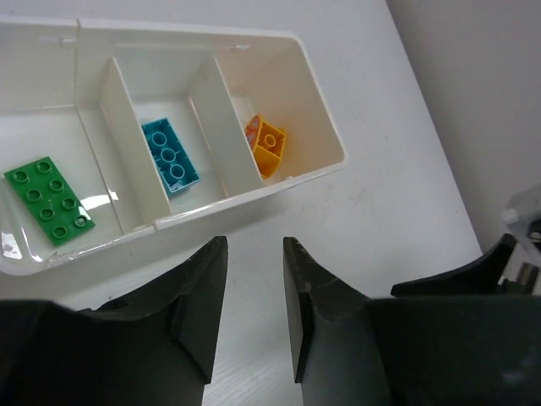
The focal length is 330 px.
> Suppose another picture is butted against this photo's left edge. Is the white tray near (83, 82) nearer that shared border than the opposite edge?
yes
> Of the two upright gridlines in a rule-of-thirds overlay, which one, left or right, is more distant from the white tray near (83, 82)?
right
